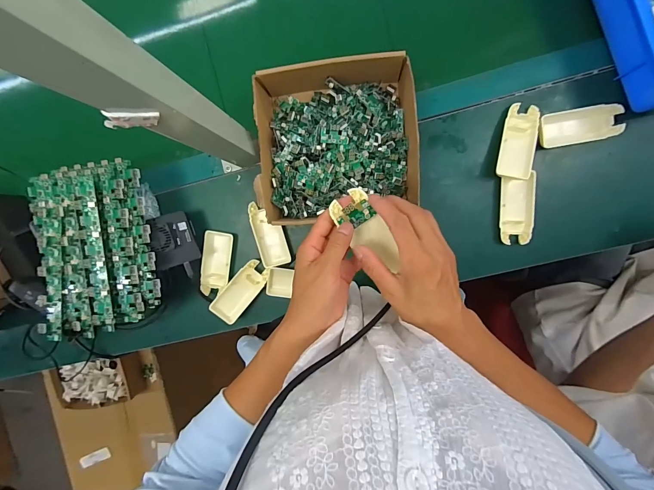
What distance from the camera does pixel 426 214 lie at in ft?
1.028

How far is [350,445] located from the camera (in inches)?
6.59

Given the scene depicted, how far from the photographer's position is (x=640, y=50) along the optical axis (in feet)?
1.335

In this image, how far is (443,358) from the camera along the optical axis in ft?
0.772

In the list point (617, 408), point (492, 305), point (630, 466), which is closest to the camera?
point (630, 466)

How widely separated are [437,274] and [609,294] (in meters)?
0.532

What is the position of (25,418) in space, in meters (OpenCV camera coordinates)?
(-1.366, 0.785, 1.486)

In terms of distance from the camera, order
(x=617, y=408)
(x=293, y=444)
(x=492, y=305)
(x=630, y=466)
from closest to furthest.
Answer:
(x=293, y=444), (x=630, y=466), (x=617, y=408), (x=492, y=305)

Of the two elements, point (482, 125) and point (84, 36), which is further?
point (482, 125)

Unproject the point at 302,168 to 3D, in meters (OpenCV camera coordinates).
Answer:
(-0.035, -0.111, 0.475)

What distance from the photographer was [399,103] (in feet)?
1.563

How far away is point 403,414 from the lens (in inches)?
7.18

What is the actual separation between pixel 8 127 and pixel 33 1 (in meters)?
1.343

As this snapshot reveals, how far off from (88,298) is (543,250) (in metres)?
0.649

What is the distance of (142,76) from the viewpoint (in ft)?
0.740

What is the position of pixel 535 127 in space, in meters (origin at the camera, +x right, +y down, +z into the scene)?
(0.295, -0.166, 0.464)

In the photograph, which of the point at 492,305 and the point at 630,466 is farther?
the point at 492,305

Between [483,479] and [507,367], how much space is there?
6.37 inches

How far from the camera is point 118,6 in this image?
588mm

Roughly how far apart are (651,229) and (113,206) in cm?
76.7

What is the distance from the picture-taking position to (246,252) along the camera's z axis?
21.20 inches

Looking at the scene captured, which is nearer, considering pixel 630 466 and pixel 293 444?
pixel 293 444

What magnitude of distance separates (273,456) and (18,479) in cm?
222.7
